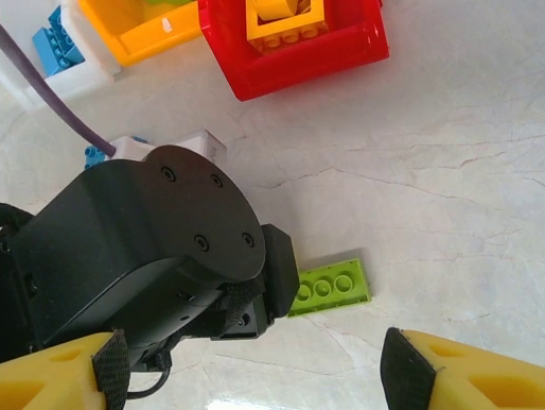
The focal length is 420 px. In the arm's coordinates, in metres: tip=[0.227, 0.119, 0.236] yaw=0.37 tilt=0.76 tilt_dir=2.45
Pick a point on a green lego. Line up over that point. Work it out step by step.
Green lego: pixel (335, 285)
Going straight down, the gripper lands at: (388, 296)
Gap right in the picture ≈ -0.034 m
Gap up in the picture ≈ 0.008 m
Picture right, in the arm's axes = (cos(yaw), sin(yaw)) = (cos(0.37), sin(0.37)) = (0.932, 0.362)
Picture up, in the arm's axes = (-sin(yaw), cos(yaw)) = (-0.362, 0.932)
Move = gap right · picture right + gap up · picture up = -0.034 · (0.932, 0.362) + 0.008 · (-0.362, 0.932) = (-0.035, -0.005) m
New position = tip + move = (0.227, 0.119) + (-0.035, -0.005) = (0.192, 0.114) m
Length of the move = √((-0.035)² + (-0.005)²) = 0.035 m
Already lined up (within 0.02 m)? 0.035 ≥ 0.02, so no
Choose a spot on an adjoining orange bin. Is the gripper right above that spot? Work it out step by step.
Adjoining orange bin: pixel (138, 30)
Going straight down, the gripper lands at: (388, 296)
Gap right in the picture ≈ -0.193 m
Gap up in the picture ≈ 0.236 m
Picture right, in the arm's axes = (cos(yaw), sin(yaw)) = (cos(0.37), sin(0.37)) = (0.932, 0.362)
Picture up, in the arm's axes = (-sin(yaw), cos(yaw)) = (-0.362, 0.932)
Move = gap right · picture right + gap up · picture up = -0.193 · (0.932, 0.362) + 0.236 · (-0.362, 0.932) = (-0.265, 0.150) m
New position = tip + move = (0.227, 0.119) + (-0.265, 0.150) = (-0.038, 0.269) m
Length of the move = √((-0.265)² + 0.150²) = 0.305 m
Lined up (within 0.02 m)? 0.305 ≥ 0.02, so no
